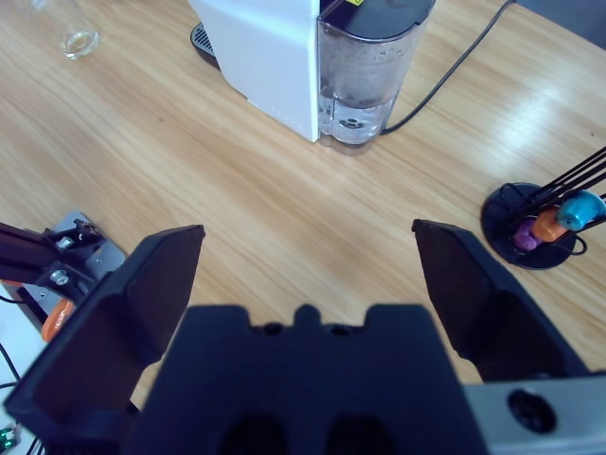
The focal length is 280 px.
Query: Give me the range from the camera to pixel (458, 256). (Unit: centimetres) A rough figure will do. Just the number.
Result: 9
Query: Looking at this photo, what's the depth of pixel (513, 332)? (Unit: centimetres) A rough figure will do. Just the number.
Result: 7
Query: How far into the scene is pixel (402, 374), counting from the camera? (Unit: centimetres) A rough figure will do. Just the number.
Result: 5
Query: Give me the depth of pixel (221, 68). (Unit: centimetres) A rough figure will do. Just the number.
Result: 40
Query: How far from the camera would you say pixel (183, 155) is? (Unit: centimetres) A rough figure will do. Just the number.
Result: 39
